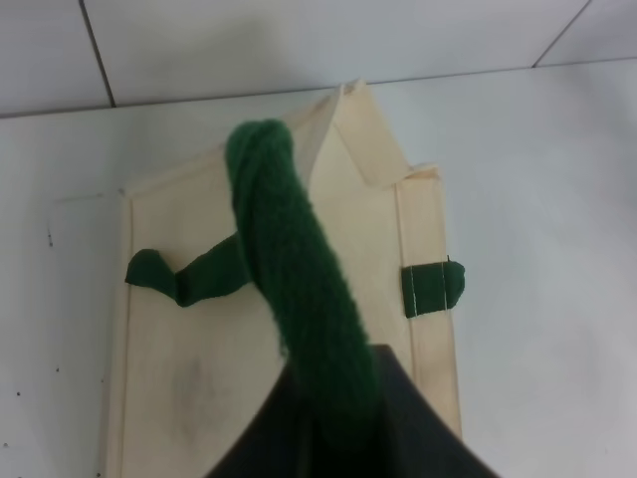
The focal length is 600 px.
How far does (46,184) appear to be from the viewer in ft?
1.605

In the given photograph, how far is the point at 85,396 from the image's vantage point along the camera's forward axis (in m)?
0.454

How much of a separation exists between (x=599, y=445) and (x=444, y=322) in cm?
17.2

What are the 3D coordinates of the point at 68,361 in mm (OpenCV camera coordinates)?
(-193, 90, 459)

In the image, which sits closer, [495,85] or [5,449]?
[5,449]

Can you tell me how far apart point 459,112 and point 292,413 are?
0.519m

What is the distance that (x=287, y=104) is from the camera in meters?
0.540

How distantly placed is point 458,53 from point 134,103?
0.937 ft

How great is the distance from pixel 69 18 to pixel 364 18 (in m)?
0.208

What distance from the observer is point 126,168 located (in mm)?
502

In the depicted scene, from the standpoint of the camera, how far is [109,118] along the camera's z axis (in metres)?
0.511

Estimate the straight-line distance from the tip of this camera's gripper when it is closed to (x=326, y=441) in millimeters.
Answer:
31

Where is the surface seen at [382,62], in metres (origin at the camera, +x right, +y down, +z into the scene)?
(0.051, -0.158, 0.529)

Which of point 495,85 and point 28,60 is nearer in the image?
point 28,60

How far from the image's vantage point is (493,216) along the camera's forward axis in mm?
551

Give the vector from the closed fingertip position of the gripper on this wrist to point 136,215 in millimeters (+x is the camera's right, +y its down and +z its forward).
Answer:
(-151, -52, 355)

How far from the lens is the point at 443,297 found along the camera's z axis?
0.492 metres

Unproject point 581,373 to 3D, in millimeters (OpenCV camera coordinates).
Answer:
(223, 113, 528)

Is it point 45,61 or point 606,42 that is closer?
point 45,61

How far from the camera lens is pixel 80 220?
1.595ft

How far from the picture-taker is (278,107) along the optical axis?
0.538 meters

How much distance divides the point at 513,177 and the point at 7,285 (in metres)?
0.439

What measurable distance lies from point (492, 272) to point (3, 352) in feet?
1.312

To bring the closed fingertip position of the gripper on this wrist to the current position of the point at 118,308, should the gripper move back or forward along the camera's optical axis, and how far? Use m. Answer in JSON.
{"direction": "forward", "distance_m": 0.336}

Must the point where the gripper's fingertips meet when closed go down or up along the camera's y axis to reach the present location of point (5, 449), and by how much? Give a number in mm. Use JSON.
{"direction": "down", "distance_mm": 119}
